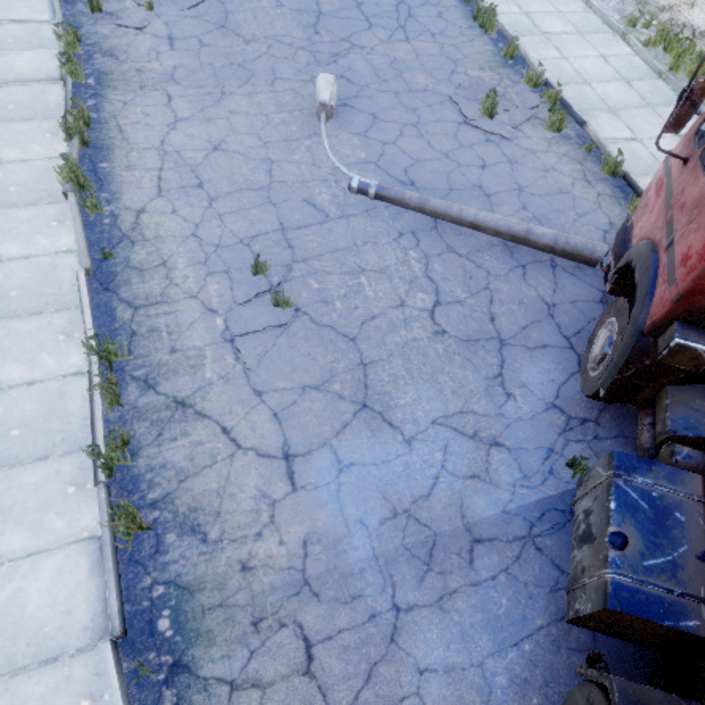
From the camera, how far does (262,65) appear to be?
1034cm

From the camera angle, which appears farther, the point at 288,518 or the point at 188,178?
the point at 188,178

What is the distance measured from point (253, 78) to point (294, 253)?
4.48 metres

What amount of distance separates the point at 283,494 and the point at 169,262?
12.1 ft

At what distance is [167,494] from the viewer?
5.34 metres

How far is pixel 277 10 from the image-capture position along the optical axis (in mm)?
11654

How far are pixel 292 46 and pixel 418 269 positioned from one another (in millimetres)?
6184

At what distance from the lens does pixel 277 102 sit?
9.68m

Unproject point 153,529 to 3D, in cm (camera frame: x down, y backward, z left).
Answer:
(180, -512, 198)

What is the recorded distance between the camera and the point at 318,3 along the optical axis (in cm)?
1201

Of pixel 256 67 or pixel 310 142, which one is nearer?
pixel 310 142

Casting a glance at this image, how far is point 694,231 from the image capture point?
14.4 feet

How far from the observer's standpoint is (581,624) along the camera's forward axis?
13.4ft

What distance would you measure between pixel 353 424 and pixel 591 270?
464cm

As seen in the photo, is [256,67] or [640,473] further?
[256,67]

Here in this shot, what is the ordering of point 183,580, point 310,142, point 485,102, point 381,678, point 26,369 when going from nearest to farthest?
point 381,678
point 183,580
point 26,369
point 310,142
point 485,102

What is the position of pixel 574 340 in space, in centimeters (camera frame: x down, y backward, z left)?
(-15, -692, -311)

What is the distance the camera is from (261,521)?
17.1ft

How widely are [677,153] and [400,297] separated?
358 centimetres

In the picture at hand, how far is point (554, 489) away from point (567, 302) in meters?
3.02

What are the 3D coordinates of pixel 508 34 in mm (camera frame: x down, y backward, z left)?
(-6999, -11815, -3535)

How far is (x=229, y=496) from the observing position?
211 inches

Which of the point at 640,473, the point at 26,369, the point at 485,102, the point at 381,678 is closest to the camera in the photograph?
the point at 640,473
